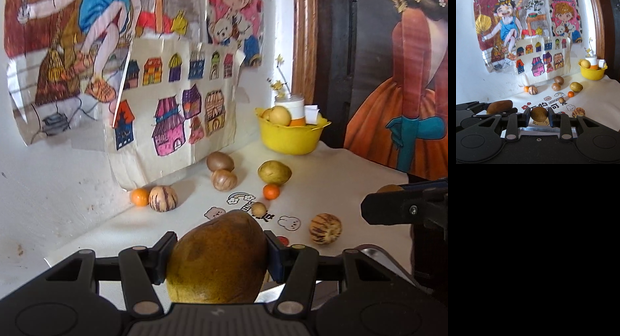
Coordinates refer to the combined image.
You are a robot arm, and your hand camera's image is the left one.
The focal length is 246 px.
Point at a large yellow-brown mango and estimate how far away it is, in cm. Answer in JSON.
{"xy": [216, 259], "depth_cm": 10.5}
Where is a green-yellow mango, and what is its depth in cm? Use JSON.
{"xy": [274, 173], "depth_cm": 50.0}
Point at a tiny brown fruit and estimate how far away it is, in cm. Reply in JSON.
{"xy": [259, 210], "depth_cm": 42.7}
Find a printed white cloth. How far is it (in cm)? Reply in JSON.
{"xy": [341, 180], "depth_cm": 55.1}
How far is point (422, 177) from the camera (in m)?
0.73
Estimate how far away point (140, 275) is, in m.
0.08
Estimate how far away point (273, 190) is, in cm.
47.4
